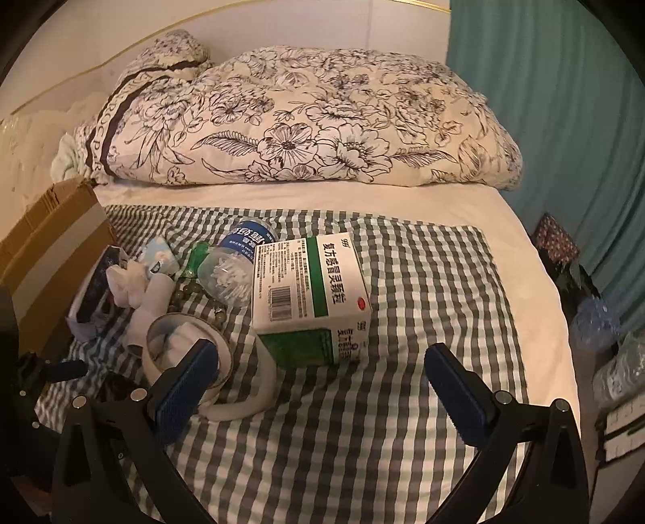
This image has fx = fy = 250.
<question>Find the depth of the folded floral quilt seen at (282, 121). Give it in mm.</question>
<answer>383</answer>
<question>Distance of the folded floral quilt seen at (282, 121) relative to the spot at pixel (137, 215) in mm?</question>
<answer>329</answer>
<question>How far does the camera sit from the medicine box seen at (311, 290) in mm?</question>
<answer>164</answer>
